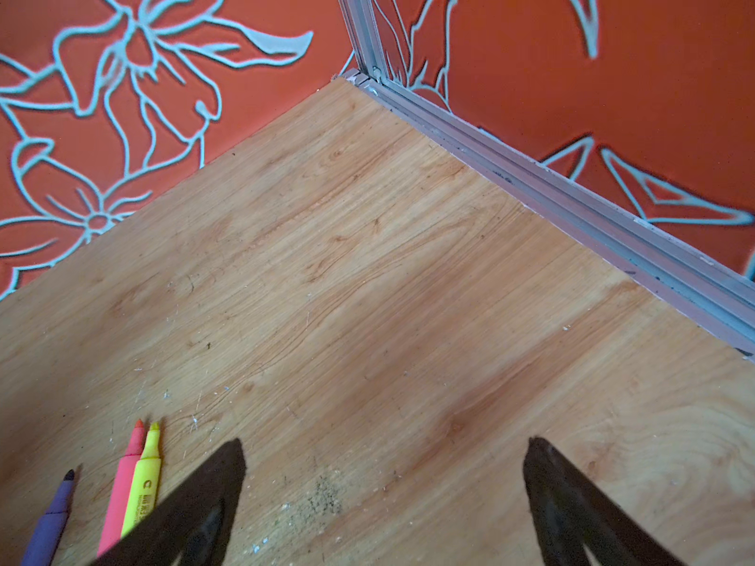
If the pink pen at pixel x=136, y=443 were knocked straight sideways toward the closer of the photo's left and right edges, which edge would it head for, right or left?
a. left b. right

a

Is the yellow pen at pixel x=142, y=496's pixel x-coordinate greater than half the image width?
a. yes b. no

b

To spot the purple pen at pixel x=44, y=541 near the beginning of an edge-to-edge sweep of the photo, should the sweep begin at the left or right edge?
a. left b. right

a

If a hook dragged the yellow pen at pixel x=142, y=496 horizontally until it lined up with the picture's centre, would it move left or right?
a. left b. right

b

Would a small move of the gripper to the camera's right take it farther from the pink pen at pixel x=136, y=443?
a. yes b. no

a

